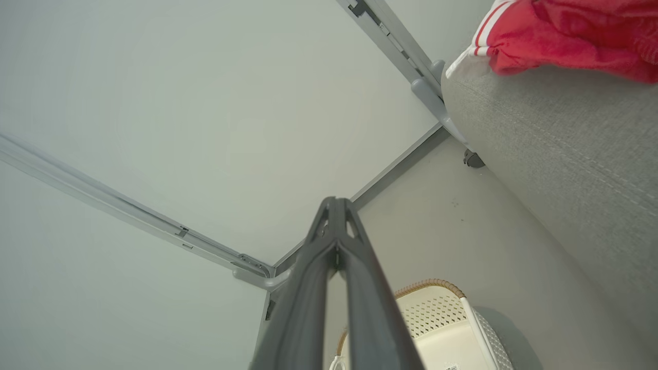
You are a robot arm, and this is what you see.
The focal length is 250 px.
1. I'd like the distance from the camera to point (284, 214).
~989 millimeters
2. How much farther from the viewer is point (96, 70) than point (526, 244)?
~189 millimeters
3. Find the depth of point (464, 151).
~744 millimeters
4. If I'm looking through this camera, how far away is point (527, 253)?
~476 millimeters
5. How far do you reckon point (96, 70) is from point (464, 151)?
~1078 millimeters
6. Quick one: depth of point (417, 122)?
~790 millimeters
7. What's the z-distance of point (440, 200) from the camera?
~715 millimeters
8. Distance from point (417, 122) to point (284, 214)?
~586 millimeters
